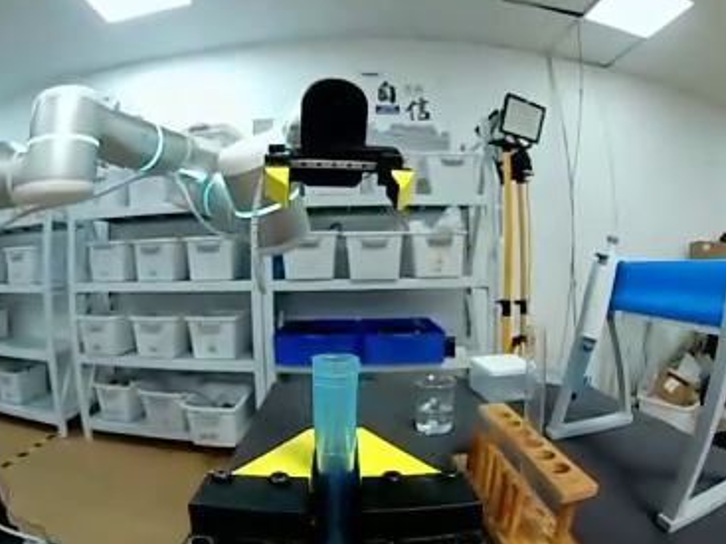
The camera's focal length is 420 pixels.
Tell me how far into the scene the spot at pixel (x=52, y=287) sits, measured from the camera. 202 centimeters
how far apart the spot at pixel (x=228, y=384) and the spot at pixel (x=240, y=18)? 231 centimeters
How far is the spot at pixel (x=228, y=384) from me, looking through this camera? 228 centimeters
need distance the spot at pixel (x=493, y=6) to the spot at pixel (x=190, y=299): 269 centimeters
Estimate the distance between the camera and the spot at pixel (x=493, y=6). 216 centimeters
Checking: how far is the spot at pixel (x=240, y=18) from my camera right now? 226 centimeters
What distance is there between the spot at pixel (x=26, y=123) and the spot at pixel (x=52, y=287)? 168 centimeters
